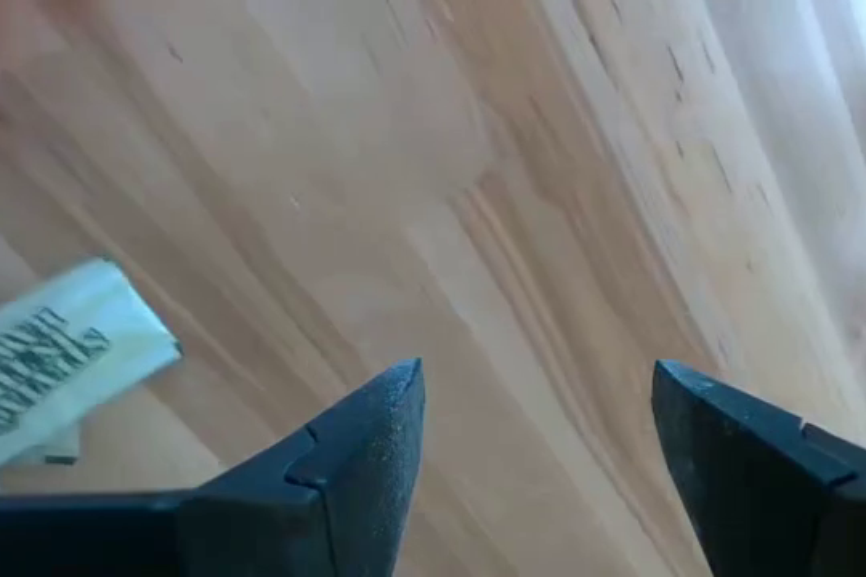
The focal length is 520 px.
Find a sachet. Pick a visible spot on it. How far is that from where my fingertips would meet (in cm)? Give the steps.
Where the fingertips would meet: pixel (545, 379), depth ≈ 10.9 cm
Sachet: pixel (63, 369), depth ≈ 13.6 cm
Ahead = object depth - fingertip depth = 13.6 - 10.9 = 2.7 cm
Right of the fingertips ≈ -12.4 cm
Down from the fingertips ≈ 0.2 cm
Total distance = √(ahead² + right² + down²) = √(2.7² + (-12.4)² + 0.2²) = 12.7 cm
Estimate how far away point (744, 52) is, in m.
0.192
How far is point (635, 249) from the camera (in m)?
0.193
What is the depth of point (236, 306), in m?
0.155
